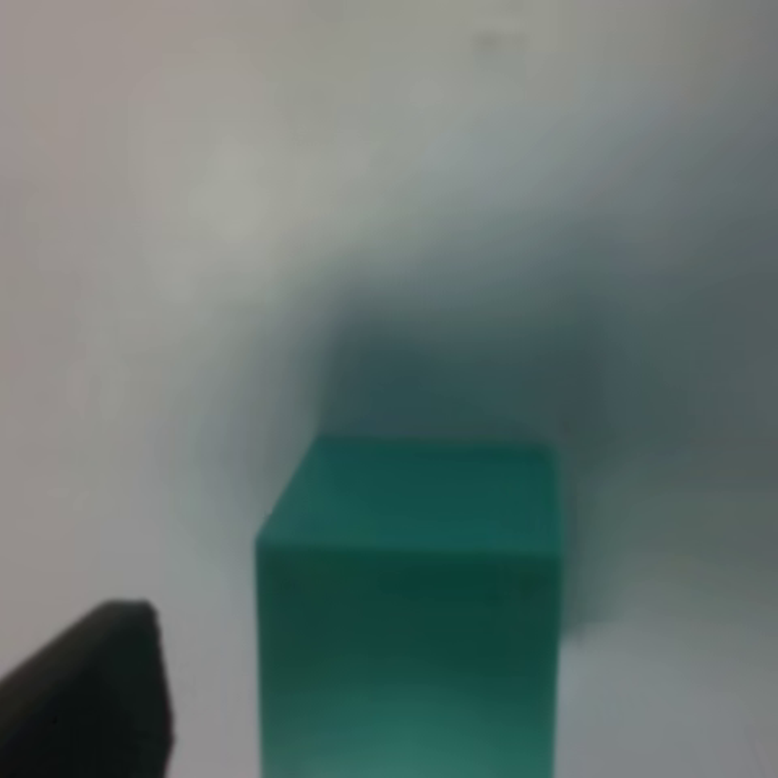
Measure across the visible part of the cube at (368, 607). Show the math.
True size ~ 4.0 cm
Endpoints: (258, 607), (559, 607)
Size in the image = 559 - 258 = 301 px
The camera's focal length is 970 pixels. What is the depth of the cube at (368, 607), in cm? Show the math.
Depth = focal length * true size / size in the image = 970 * 4.0 / 301 = 12.9 cm
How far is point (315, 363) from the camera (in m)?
0.162
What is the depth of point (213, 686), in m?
0.181
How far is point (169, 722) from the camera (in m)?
0.122
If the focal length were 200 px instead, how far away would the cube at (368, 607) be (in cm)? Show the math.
Depth = focal length * true size / size in the image = 200 * 4.0 / 301 = 2.7 cm
